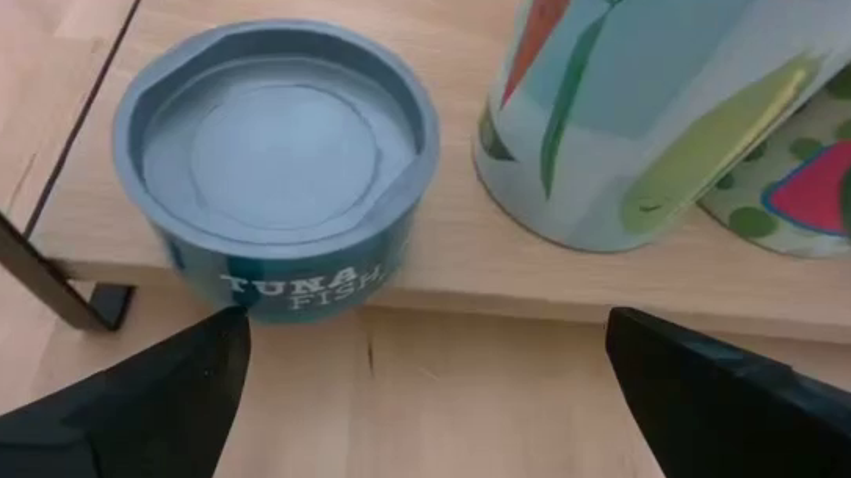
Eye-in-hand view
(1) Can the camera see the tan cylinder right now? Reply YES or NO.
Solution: NO
